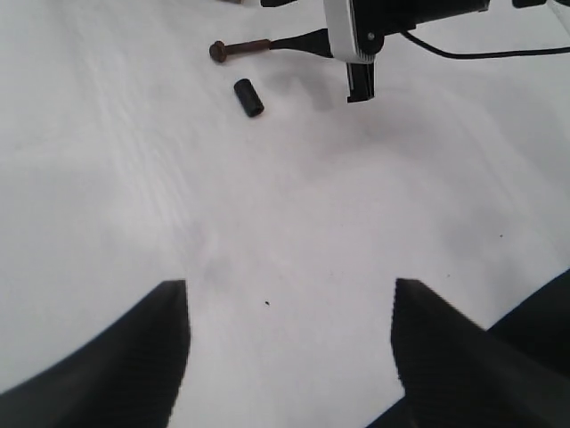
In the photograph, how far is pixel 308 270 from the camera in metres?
0.383

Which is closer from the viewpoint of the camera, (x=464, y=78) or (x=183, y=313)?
(x=183, y=313)

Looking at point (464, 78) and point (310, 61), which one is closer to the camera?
point (310, 61)

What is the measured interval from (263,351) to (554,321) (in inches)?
12.71

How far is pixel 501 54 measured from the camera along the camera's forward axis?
64.2 centimetres

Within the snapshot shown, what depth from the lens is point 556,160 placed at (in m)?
0.590

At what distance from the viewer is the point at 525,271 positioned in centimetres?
48.2

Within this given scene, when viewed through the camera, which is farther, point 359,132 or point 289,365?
point 359,132

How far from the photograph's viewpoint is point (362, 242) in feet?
1.369

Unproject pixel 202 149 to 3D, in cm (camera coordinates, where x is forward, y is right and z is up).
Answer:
(39.5, -7.5, 4.1)

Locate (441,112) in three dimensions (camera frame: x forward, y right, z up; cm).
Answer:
(54.5, 19.2, 10.2)

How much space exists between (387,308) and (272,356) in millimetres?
119

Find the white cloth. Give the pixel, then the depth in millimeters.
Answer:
(295, 196), 411 millimeters

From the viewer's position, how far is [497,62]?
63.9 cm

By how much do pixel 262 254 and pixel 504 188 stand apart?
326mm

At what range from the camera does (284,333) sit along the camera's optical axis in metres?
0.350

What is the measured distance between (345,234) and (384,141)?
133mm

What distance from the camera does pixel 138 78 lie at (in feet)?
1.316
